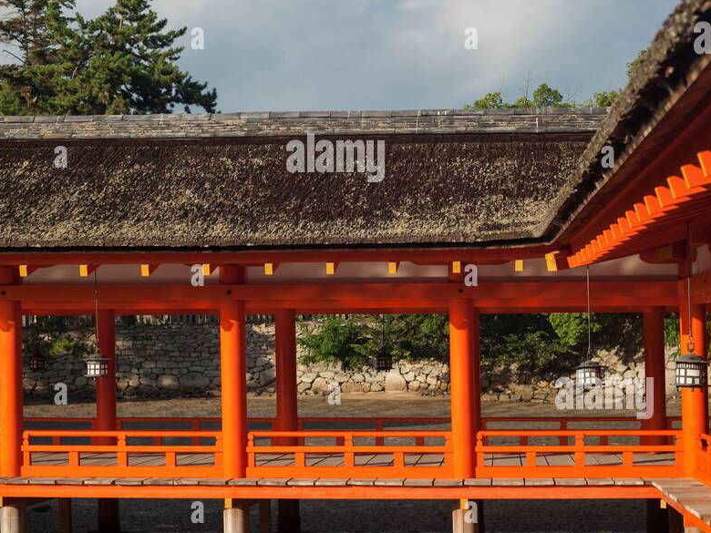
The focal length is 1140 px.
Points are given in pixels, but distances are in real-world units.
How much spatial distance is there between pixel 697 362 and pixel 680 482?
10.6 ft

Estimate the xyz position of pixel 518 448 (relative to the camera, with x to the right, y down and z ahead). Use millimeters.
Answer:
(2239, 2503, 15902)

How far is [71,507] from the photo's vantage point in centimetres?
2046

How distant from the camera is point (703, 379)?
1244 centimetres

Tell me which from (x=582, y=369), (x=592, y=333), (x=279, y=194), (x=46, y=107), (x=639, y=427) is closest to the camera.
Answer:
(x=582, y=369)

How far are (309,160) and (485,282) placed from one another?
3601mm

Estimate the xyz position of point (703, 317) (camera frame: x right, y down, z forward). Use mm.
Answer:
(4752, 692, 15723)

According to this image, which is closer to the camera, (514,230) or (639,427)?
(514,230)

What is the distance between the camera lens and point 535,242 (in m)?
14.6

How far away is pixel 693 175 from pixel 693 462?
9133 mm

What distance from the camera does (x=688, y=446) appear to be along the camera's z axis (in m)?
15.5

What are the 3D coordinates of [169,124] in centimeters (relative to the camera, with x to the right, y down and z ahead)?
(-317, -241, 1920)

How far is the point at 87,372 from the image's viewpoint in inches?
631

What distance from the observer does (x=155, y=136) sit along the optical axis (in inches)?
735

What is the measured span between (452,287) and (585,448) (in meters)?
2.85

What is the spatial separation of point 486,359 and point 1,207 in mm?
26853

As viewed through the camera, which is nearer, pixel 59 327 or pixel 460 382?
pixel 460 382

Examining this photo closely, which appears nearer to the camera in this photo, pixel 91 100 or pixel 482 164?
pixel 482 164

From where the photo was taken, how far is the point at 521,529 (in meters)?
21.5

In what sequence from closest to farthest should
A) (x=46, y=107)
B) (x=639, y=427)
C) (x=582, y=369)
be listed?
(x=582, y=369) < (x=639, y=427) < (x=46, y=107)

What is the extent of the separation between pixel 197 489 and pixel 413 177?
5547 mm

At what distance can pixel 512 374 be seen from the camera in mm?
41465

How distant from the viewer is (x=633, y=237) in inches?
444
